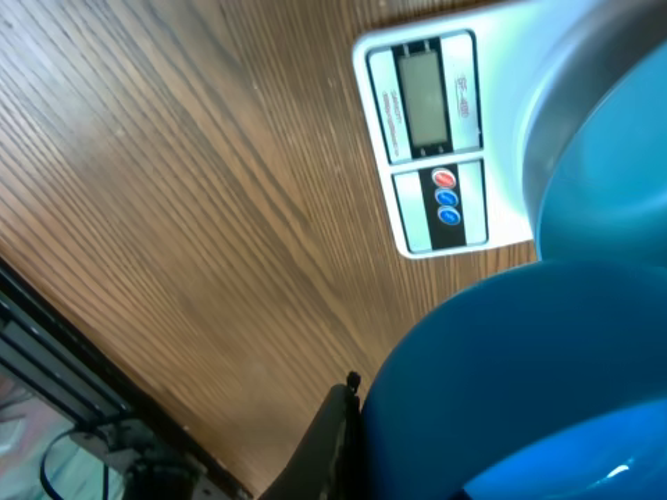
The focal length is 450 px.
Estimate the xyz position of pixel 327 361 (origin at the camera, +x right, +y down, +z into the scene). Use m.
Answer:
(-0.005, 0.101, 0.411)

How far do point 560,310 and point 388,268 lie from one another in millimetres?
271

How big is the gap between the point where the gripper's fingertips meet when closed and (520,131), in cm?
18.9

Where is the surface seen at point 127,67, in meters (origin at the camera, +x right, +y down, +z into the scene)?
(-0.107, -0.095, 0.245)

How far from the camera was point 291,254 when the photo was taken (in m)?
0.329

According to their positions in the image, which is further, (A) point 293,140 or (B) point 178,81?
(A) point 293,140

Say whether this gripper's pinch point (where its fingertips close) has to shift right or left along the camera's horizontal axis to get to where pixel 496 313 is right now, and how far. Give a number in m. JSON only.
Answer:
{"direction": "right", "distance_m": 0.020}

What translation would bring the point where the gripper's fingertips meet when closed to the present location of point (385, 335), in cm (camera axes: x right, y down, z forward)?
(3.8, 4.1, 29.6)

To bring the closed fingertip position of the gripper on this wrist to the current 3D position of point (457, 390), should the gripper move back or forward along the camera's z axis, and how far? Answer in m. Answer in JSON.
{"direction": "back", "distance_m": 0.029}

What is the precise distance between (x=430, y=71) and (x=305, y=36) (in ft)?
0.221

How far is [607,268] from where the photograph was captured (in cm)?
7.7

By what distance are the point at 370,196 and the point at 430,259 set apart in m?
0.074

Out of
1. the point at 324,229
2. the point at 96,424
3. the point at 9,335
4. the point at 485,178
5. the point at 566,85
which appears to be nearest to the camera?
the point at 566,85

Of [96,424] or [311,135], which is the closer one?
[311,135]

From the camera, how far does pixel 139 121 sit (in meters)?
0.264

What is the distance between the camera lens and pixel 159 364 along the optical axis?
40.3 centimetres

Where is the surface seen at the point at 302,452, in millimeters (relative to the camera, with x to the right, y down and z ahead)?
(-4, 30, 67)

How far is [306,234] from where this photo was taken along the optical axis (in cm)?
31.8

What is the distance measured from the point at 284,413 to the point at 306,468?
1.391 ft

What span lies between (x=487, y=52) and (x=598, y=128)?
77mm

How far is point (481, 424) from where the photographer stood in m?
0.059

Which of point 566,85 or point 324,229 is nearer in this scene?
point 566,85

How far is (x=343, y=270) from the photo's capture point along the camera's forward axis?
0.340 metres

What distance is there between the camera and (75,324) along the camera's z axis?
368 millimetres

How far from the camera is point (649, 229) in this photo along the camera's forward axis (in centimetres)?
25.7

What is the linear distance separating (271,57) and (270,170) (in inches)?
2.67

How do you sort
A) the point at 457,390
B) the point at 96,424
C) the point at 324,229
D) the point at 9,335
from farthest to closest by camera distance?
the point at 96,424, the point at 9,335, the point at 324,229, the point at 457,390
